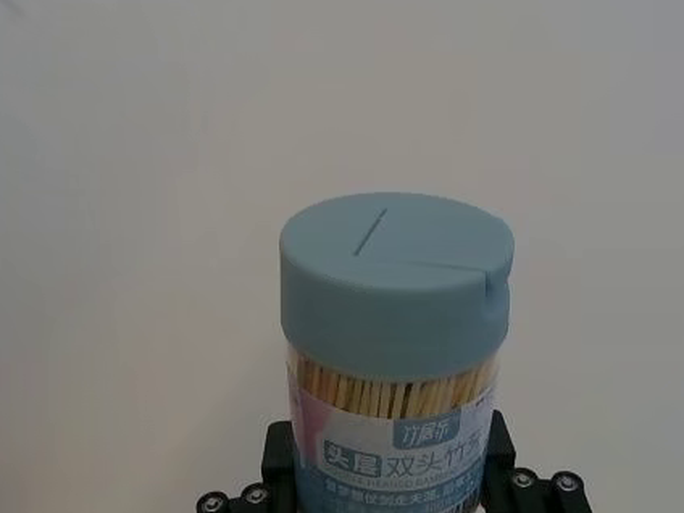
Which is the closer of the two, pixel x=349, y=297 or pixel x=308, y=417?
pixel x=349, y=297
Which is the closer of the two, pixel x=97, y=229 or the tub near x=394, y=344?
tub near x=394, y=344
Which is the closer of the two, pixel x=392, y=465 or pixel x=15, y=292?
pixel x=392, y=465
Which is the closer of the two, pixel x=413, y=363 or pixel x=204, y=152?
pixel x=413, y=363
Please determine how far apart pixel x=97, y=229 and the tub near x=394, y=344 are. (in cm) Just the number.
29.7
In the actual world, pixel x=15, y=292 is how far from pixel x=308, y=417 in cm? Just the number.
31.3
